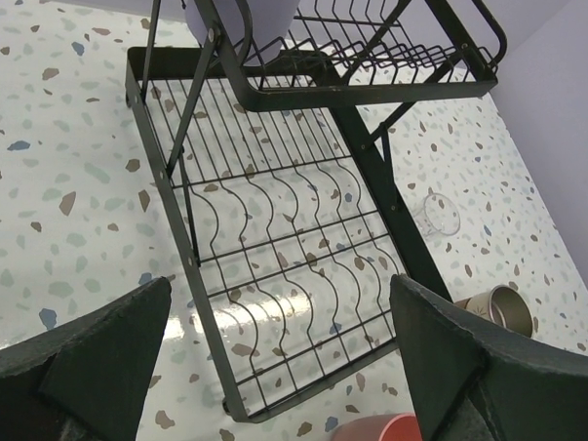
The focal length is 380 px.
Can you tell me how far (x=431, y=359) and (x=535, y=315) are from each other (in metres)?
0.634

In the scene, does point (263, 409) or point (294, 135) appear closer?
point (263, 409)

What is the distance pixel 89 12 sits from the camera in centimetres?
49.4

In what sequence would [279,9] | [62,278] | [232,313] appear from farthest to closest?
1. [232,313]
2. [62,278]
3. [279,9]

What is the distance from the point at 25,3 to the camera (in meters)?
0.462

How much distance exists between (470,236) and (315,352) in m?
0.351

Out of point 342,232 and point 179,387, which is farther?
point 342,232

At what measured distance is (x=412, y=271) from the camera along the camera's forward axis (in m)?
0.498

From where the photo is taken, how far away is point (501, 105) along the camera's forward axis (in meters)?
0.876

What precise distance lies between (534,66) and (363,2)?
44.7 cm

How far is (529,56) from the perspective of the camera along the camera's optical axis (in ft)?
2.675

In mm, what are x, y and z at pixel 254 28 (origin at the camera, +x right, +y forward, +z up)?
(-27, 257, 130)

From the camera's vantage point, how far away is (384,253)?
0.535 meters

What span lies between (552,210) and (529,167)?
10.7 centimetres

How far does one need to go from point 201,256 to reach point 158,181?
95mm

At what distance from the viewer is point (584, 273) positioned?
0.735m

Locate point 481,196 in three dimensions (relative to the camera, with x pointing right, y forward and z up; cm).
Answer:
(33.9, 67.7, 4.3)

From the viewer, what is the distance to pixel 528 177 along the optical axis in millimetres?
768

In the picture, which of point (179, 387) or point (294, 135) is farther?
point (294, 135)

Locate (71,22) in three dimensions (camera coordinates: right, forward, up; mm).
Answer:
(-280, 477, 249)

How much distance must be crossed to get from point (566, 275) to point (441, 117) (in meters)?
0.375

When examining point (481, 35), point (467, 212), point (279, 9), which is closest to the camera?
point (279, 9)

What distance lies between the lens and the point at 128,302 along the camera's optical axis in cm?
11.3
